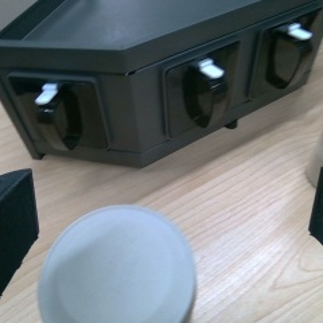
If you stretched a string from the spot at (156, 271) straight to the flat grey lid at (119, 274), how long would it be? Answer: Around 1.3 cm
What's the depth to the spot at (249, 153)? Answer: Around 30.8 cm
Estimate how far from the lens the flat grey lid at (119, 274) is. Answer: Around 10.2 cm
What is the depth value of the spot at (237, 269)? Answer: Around 22.9 cm
